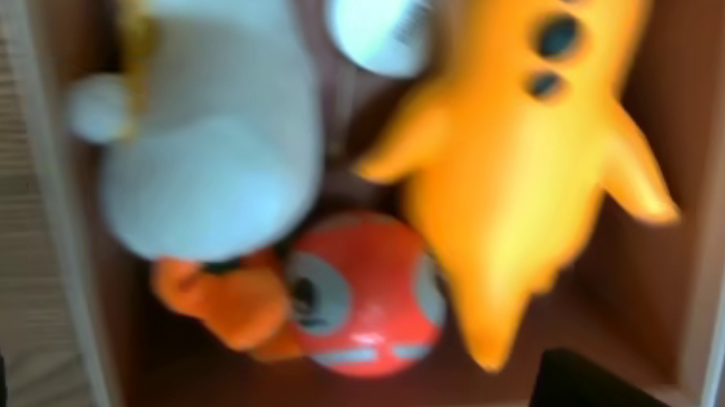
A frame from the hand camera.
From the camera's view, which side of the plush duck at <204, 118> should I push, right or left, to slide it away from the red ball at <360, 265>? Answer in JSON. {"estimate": "right"}
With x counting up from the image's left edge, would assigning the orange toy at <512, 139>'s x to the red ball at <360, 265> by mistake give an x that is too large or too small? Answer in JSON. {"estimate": "too large"}
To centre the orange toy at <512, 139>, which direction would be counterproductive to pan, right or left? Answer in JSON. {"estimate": "left"}
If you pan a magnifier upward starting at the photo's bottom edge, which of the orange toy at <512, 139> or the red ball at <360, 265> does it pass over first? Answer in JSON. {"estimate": "the red ball"}
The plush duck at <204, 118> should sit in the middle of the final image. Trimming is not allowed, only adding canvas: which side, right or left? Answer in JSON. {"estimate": "left"}
